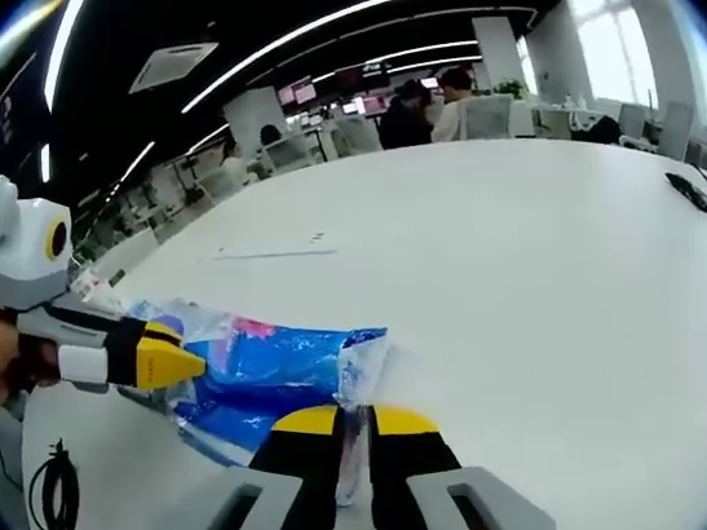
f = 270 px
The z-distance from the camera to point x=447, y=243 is 24.1 cm.
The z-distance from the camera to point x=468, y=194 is 32.9 cm.
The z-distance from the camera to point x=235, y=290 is 28.6 cm.
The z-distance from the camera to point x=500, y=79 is 366.7 cm.
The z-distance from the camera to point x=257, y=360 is 15.1 cm.
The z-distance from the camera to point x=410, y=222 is 29.9 cm.
